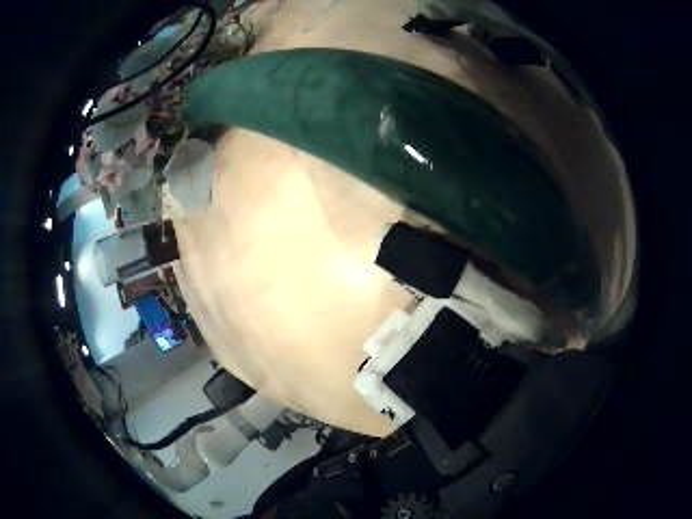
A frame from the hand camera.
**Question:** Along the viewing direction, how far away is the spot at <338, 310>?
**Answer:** roughly 0.082 meters

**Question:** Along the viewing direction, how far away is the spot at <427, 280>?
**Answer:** roughly 0.036 meters

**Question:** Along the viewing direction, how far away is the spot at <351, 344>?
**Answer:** roughly 0.085 meters

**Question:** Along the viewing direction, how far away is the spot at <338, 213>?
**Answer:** roughly 0.067 meters

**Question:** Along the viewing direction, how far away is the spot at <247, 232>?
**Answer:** roughly 0.104 meters

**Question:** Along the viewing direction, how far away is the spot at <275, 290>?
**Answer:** roughly 0.105 meters

